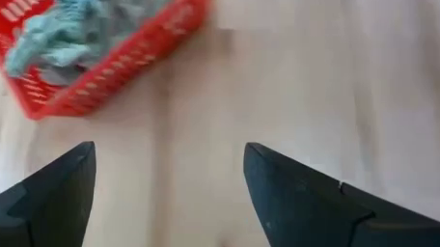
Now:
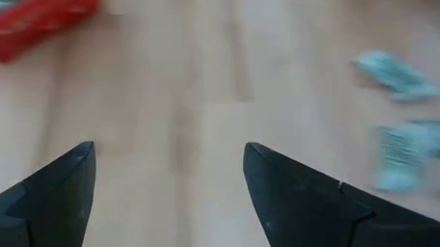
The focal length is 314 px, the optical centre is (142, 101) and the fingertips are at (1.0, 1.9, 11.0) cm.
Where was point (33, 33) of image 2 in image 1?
[122, 77]
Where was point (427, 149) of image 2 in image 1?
out of view
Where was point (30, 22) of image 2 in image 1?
[118, 68]
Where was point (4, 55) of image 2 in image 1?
[88, 108]
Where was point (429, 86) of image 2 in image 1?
out of view
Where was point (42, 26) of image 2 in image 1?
[134, 65]
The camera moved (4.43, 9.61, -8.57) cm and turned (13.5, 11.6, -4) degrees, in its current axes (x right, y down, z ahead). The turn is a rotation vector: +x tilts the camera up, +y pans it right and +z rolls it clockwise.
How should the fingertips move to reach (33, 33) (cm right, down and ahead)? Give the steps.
Same point in image 1: (122, 77)
Lens distortion: small
With the camera's turn undone = (122, 77) rotated by (-13.5, -11.6, 4) degrees = (55, 148)
Shift in y = 148 - 33 = 115 px
Pixels from centre = 148 - 101 = 47 px
Depth = (focal length * move down - pixels from centre * move ahead) / shift = (314 * 9.61 - 47 * (-8.57)) / 115 = (3017.54 - (-402.79)) / 115 = 3420.33 / 115 = 29.7 cm
Right of the camera = (x - centre x) * depth / focal length = (33 - 142) * 29.7 / 314 = -10.3 cm
Down from the camera = (y - centre y) * depth / focal length = (33 - 101) * 29.7 / 314 = -6.4 cm
Offset = (right, down, depth) - fingertips = (-10.3, -6.4, 29.7) - (1.0, 1.9, 11.0) = (-11.3, -8.3, 18.7) cm
Between the fingers? no
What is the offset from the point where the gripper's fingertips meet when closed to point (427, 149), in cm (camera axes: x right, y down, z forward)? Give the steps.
Same point in image 1: out of view, so can't triangulate
Depth ≈ 21.7 cm
Right of the camera ≈ 20.0 cm
Down from the camera ≈ 3.3 cm
Offset = (right, down, depth) - fingertips = (20.0, 3.3, 21.7) - (1.0, 1.9, 11.0) = (19.0, 1.4, 10.7) cm
Between the fingers? no
